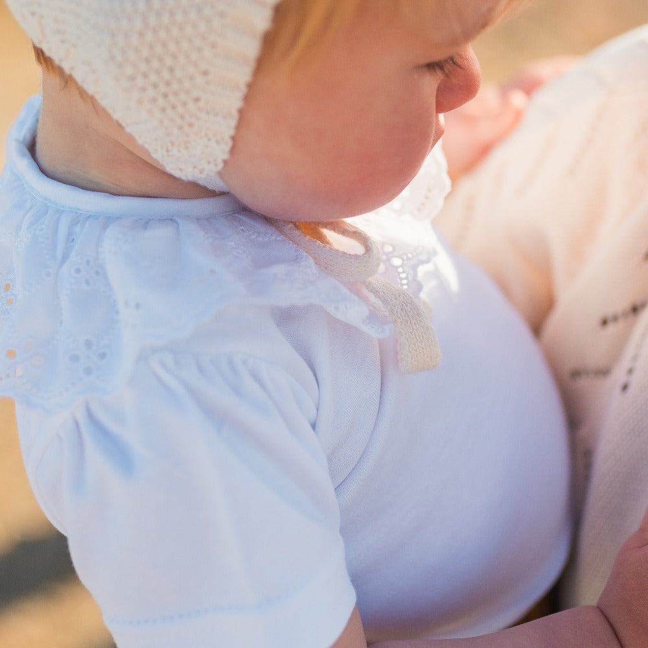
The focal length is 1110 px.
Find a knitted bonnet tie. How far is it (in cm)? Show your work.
Position in the image: (383, 289)
Edge pixels: (269, 218), (440, 359)
Apparent span = √((440 - 269)² + (359 - 218)²) = 222 px
Actual span ≈ 8.5 cm
Depth = focal length · actual span / apparent span = 1110 · 8.5 / 222 = 42.5 cm
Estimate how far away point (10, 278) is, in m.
0.406
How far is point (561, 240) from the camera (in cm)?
56.2
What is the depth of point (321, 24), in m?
0.348
